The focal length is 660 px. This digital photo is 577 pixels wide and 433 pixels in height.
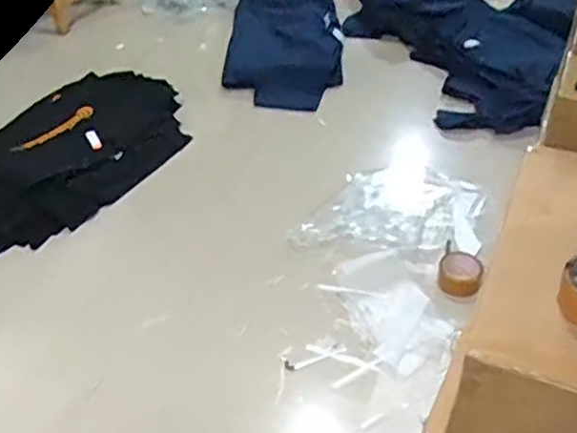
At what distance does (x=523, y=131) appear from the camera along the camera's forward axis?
2101mm

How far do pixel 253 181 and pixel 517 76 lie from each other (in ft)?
2.852

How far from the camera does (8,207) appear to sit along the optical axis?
1.694 meters

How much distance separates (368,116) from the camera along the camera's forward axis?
221.3cm

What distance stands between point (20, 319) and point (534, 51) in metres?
1.621

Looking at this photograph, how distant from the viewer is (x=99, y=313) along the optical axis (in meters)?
1.637

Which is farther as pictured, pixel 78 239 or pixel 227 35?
pixel 227 35

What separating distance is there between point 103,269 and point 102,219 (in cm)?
14.1

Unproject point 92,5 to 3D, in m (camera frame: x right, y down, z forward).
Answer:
(-0.776, -0.834, 2.614)

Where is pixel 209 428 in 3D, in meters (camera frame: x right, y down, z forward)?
(-0.159, 0.425, 1.330)

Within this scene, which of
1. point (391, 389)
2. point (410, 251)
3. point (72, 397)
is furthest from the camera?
point (410, 251)

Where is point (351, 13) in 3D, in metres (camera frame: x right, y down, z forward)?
(0.263, -0.846, 2.775)

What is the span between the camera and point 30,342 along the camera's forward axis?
1.520 metres

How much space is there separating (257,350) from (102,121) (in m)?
0.869

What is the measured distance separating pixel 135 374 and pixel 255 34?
1234 millimetres

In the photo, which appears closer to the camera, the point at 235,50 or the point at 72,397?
the point at 72,397

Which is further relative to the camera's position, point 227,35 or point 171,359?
point 227,35

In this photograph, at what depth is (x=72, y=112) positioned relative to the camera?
1.835 meters

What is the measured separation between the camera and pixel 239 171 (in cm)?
207.2

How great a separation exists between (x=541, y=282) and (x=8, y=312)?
1.228m

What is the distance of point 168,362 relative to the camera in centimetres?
149.7

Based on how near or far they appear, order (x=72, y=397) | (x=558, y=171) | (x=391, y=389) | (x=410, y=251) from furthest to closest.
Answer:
(x=410, y=251) > (x=72, y=397) > (x=391, y=389) > (x=558, y=171)

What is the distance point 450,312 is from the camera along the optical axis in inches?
57.60
